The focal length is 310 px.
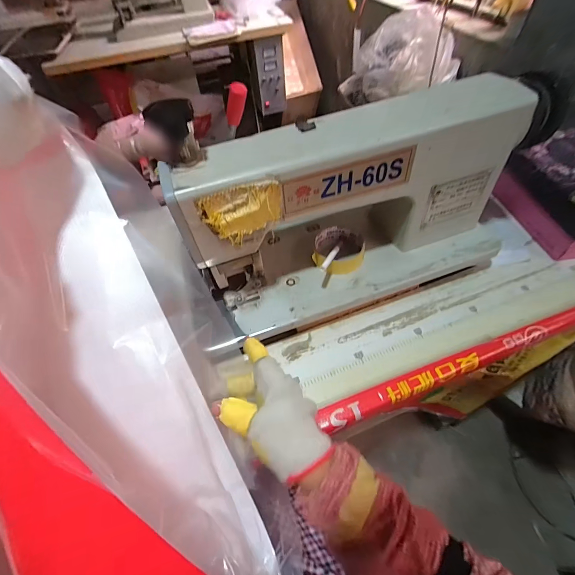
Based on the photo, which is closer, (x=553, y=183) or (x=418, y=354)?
(x=418, y=354)

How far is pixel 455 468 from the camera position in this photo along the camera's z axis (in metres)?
1.012

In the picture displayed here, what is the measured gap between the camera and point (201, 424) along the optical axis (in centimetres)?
30.1

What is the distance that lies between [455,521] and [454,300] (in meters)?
0.945

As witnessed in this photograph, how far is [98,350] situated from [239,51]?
76.53 inches

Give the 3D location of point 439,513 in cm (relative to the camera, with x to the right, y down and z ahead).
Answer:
(51.1, 76.2, 103.7)

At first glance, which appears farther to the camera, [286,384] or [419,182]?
[419,182]

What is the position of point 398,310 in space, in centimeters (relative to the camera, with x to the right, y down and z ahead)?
(17.7, 3.7, 48.9)

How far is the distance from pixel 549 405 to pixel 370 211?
24.71 inches

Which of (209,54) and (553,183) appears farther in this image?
(209,54)

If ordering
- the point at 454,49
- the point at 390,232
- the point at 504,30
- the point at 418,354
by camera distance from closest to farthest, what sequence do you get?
the point at 418,354
the point at 390,232
the point at 504,30
the point at 454,49

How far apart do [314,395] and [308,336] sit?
3.65 inches

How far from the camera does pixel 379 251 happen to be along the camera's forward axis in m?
0.494

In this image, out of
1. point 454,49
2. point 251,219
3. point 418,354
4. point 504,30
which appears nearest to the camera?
point 251,219

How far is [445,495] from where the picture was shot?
102.7 centimetres

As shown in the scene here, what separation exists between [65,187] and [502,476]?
1.273m

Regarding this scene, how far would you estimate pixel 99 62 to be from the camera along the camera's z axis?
5.003 feet

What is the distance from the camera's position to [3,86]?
0.208 meters

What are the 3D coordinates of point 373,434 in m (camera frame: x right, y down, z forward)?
(0.317, 0.540, 1.131)

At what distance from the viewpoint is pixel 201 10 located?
158.8cm

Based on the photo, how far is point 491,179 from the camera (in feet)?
1.454

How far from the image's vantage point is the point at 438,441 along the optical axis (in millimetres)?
1038

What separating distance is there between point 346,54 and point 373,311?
1.943 m
